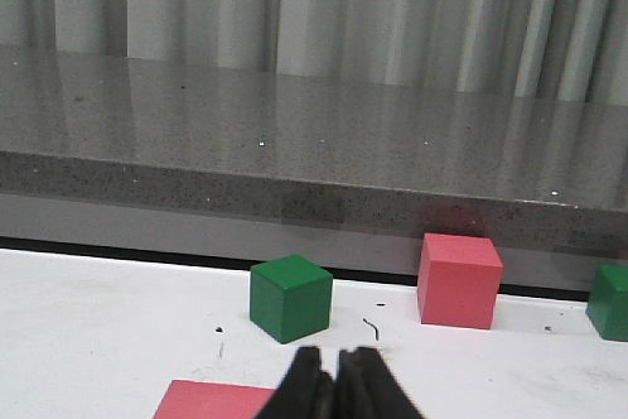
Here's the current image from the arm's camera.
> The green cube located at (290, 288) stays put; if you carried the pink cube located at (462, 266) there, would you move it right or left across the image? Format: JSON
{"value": "left"}
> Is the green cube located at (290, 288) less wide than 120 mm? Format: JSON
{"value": true}
